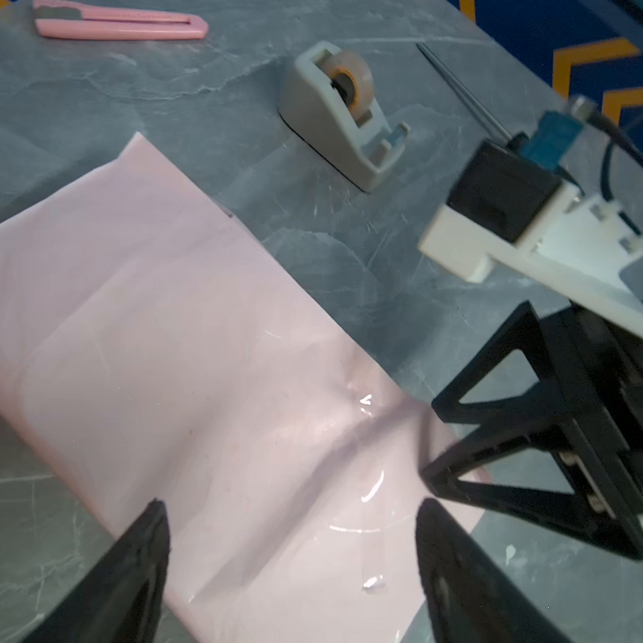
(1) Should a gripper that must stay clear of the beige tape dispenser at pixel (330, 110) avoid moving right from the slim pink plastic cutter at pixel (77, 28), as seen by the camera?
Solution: yes
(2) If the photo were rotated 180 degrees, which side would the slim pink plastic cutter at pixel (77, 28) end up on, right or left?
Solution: right
